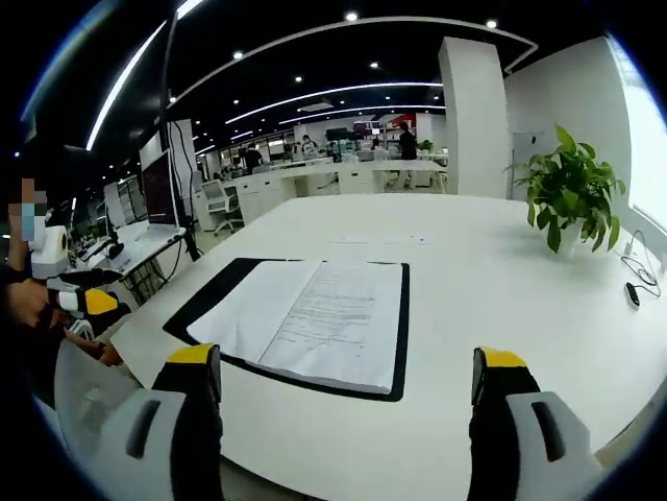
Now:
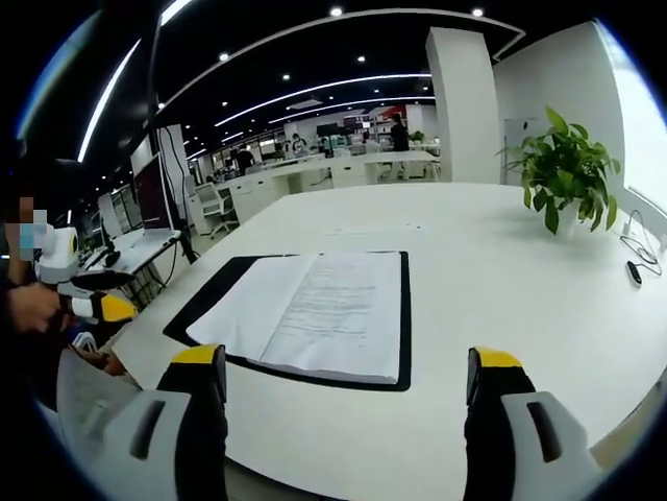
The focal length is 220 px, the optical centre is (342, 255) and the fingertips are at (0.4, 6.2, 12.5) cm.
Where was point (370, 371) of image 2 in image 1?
[366, 380]
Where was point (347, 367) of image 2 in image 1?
[344, 376]
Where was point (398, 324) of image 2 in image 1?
[395, 335]
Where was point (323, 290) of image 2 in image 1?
[325, 298]
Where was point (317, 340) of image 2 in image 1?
[316, 347]
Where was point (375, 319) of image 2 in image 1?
[374, 330]
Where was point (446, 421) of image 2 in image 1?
[441, 430]
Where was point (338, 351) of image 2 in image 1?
[336, 359]
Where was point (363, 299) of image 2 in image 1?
[363, 309]
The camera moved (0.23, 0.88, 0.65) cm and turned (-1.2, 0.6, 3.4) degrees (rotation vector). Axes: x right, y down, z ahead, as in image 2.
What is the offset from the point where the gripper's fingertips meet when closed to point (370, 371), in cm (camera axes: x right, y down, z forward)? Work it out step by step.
In image 1: (366, 380)
Lens distortion: too large to triangulate
Depth: about 23.1 cm
Right of the camera: about 3.3 cm
Down from the camera: about 13.5 cm
From the fingertips = (right, down, depth) - fingertips = (3.3, 13.5, 23.1) - (0.4, 6.2, 12.5) = (2.9, 7.3, 10.6) cm
Would the fingertips close on that exact spot? no
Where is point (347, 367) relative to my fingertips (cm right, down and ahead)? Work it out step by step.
In image 1: (344, 376)
Lens distortion: too large to triangulate
Depth: about 24.0 cm
Right of the camera: about 0.6 cm
Down from the camera: about 13.4 cm
From the fingertips = (right, down, depth) - fingertips = (0.6, 13.4, 24.0) - (0.4, 6.2, 12.5) = (0.2, 7.2, 11.5) cm
Would the fingertips close on that exact spot? no
